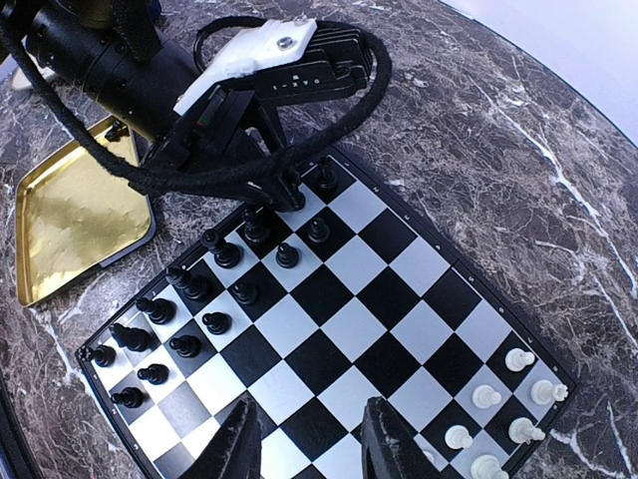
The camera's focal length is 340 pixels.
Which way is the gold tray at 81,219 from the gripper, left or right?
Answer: Left
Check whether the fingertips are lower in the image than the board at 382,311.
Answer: Yes
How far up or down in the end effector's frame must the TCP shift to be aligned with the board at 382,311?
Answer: 2.0 inches down
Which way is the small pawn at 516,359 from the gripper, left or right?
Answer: Right
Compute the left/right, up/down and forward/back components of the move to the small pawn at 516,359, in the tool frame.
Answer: 5.3 inches right / 2.5 inches down / 2.9 inches forward
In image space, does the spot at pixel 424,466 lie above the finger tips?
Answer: No
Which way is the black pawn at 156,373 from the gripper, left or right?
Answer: Left
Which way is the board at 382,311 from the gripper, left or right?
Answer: Right
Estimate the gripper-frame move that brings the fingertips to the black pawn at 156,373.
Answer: 4.2 inches left / 3.4 inches down / 3.4 inches forward
